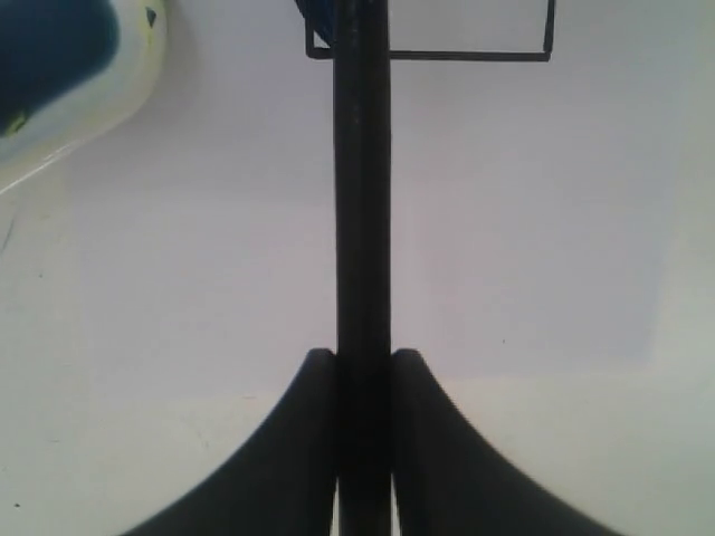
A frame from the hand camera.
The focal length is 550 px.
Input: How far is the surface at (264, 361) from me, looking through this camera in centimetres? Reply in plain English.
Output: The distance between the lens and the surface at (264, 361) is 20.2 cm.
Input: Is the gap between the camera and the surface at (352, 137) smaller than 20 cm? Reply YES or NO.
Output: YES.
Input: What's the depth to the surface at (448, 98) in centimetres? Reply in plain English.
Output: The camera is separated from the surface at (448, 98) by 18.6 cm.
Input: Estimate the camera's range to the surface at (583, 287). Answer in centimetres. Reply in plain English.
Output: The range from the camera to the surface at (583, 287) is 20.8 cm.
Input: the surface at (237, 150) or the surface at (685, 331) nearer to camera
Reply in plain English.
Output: Comparing how far the surface at (237, 150) and the surface at (685, 331) are from the camera, the nearer is the surface at (237, 150).
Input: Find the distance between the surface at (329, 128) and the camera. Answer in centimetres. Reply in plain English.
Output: The camera's distance to the surface at (329, 128) comes out to 18.5 cm.
